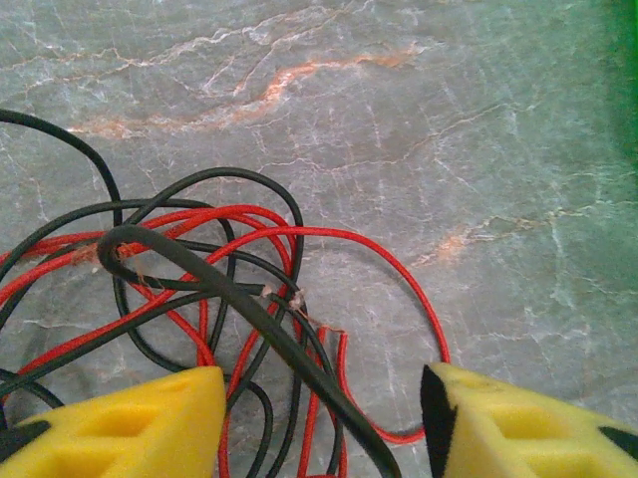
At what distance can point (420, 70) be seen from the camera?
0.20 m

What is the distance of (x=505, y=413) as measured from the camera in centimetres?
7.0

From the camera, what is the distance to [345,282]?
0.18m

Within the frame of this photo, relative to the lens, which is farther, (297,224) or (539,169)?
(539,169)

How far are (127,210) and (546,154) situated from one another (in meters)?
0.21

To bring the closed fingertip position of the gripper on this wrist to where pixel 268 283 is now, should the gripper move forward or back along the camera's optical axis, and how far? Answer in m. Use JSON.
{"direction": "forward", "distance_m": 0.078}

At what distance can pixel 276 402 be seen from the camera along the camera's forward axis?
0.17m

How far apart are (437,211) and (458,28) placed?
4.07 inches

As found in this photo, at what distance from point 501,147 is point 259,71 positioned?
0.426 feet

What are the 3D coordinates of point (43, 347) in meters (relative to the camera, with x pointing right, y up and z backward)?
(-0.106, -0.042, -0.152)

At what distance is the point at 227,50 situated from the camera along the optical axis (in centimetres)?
18.3

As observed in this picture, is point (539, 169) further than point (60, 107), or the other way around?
point (539, 169)

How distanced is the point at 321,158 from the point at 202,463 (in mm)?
136

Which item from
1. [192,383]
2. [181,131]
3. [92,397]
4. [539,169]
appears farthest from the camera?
[539,169]

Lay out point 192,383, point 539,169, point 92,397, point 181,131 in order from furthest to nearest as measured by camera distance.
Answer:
point 539,169
point 181,131
point 92,397
point 192,383

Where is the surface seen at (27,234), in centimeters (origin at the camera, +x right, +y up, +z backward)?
(-11.5, 0.2, -15.6)

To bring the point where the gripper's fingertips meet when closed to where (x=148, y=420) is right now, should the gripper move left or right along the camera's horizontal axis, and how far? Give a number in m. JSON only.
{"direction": "left", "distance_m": 0.031}

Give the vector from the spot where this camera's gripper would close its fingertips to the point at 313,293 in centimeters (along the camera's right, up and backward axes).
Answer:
(-0.1, 1.1, -8.2)

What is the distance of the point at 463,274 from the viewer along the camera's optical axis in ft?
0.62

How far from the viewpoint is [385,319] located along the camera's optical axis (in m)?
0.18

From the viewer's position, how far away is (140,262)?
16.2 cm

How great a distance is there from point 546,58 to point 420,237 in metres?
0.13

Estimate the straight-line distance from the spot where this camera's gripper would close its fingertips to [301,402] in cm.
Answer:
8.3

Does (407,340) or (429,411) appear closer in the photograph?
(429,411)

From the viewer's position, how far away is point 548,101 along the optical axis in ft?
0.70

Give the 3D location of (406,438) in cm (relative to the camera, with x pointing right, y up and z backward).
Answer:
(4.1, -8.8, -17.2)

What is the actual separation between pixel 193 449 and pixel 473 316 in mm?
150
